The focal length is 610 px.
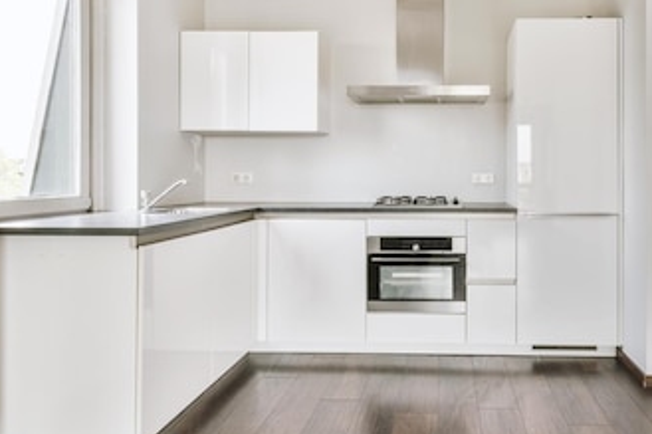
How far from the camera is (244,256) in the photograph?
12.2ft

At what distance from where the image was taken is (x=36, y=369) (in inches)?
99.4

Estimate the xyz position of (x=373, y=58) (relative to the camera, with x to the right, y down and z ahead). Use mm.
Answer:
(360, -1165, 4444)

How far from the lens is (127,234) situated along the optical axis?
243cm

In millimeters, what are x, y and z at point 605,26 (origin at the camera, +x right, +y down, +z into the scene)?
(1661, -1135, 3391)

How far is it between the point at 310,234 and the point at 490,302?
1185 millimetres

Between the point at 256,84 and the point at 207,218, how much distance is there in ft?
4.53

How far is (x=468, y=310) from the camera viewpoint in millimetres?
3683

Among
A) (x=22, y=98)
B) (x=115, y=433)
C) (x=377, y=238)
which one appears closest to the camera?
(x=115, y=433)

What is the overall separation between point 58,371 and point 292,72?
2342 mm

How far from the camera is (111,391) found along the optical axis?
248cm

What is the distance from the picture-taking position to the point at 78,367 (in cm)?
250

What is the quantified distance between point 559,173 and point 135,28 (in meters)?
2.59

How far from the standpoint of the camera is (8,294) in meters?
2.53

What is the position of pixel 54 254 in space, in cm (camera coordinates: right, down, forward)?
(-99, 13, 250)

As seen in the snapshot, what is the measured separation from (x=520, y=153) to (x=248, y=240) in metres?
1.72

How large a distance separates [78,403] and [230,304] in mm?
1091

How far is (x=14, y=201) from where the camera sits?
3.05 meters

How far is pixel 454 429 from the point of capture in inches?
105

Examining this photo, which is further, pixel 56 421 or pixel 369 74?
pixel 369 74

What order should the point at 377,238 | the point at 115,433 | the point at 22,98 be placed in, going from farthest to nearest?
the point at 377,238, the point at 22,98, the point at 115,433

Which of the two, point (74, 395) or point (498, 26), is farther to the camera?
point (498, 26)

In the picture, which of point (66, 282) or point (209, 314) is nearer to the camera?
point (66, 282)
